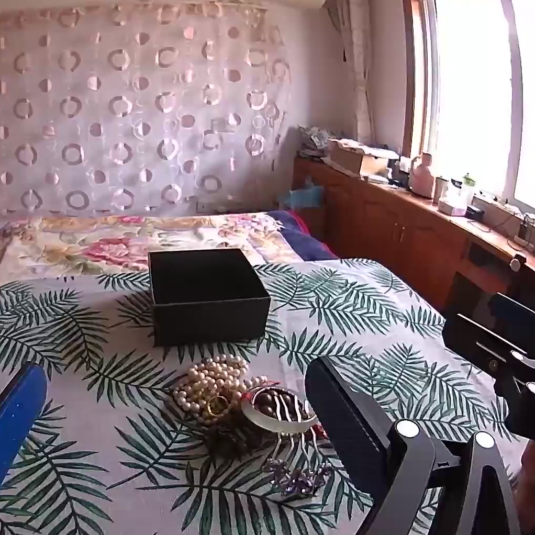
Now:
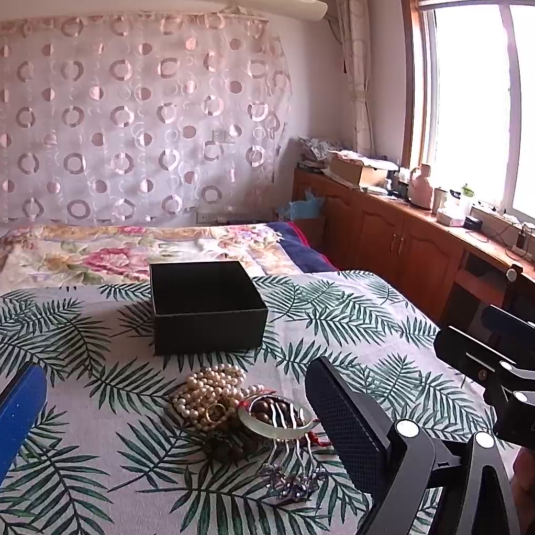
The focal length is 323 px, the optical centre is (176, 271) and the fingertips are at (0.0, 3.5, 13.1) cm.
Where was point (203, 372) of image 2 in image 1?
[204, 364]
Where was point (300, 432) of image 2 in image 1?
[305, 426]
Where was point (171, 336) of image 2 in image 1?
[171, 326]
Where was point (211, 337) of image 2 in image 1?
[212, 327]
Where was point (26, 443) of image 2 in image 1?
[24, 440]
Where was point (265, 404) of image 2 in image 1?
[268, 396]
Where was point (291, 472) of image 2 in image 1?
[296, 467]
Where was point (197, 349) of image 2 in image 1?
[197, 339]
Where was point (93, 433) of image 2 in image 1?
[92, 427]
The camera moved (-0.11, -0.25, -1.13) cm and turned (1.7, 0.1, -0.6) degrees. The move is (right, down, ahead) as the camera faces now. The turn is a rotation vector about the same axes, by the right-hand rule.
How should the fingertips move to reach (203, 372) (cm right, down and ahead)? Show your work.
Match in image 1: (204, 364)
Lens distortion: small
With the camera's turn undone = (204, 364) rotated by (-1.7, -0.1, 0.6) degrees = (203, 375)
Shift in y = 375 − 372 = 3 px, too small to triangulate
Estimated depth ≈ 32.5 cm
Right of the camera ≈ 2.8 cm
Down from the camera ≈ 10.6 cm
Offset = (right, down, depth) − fingertips = (2.8, 10.6, 32.5) − (0.0, 3.5, 13.1) = (2.8, 7.1, 19.4) cm
Would the fingertips close on that exact spot? no
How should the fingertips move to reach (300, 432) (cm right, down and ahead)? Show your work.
Match in image 1: (305, 426)
Lens distortion: too large to triangulate
Estimated depth ≈ 23.4 cm
Right of the camera ≈ 10.5 cm
Down from the camera ≈ 13.6 cm
Offset = (right, down, depth) − fingertips = (10.5, 13.6, 23.4) − (0.0, 3.5, 13.1) = (10.5, 10.1, 10.3) cm
Would the fingertips close on that exact spot? no
